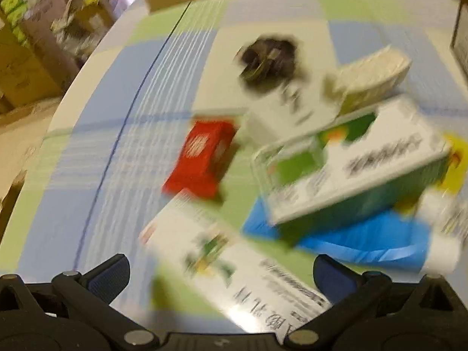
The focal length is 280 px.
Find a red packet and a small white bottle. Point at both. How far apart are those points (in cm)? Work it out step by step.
Red packet: pixel (203, 152), depth ≈ 20.1 cm
Small white bottle: pixel (452, 220), depth ≈ 13.0 cm
Difference across the image ≈ 16.3 cm
Depth difference = 20.1 - 13.0 = 7.1 cm
Total distance = √(difference across the image² + depth difference²) = √(16.3² + 7.1²) = 17.8 cm
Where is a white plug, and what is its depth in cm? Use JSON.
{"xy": [286, 111], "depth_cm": 20.4}
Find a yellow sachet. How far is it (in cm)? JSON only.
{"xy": [459, 160], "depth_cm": 15.0}
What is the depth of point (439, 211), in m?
0.14
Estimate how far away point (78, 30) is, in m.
0.83
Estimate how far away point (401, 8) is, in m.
0.31
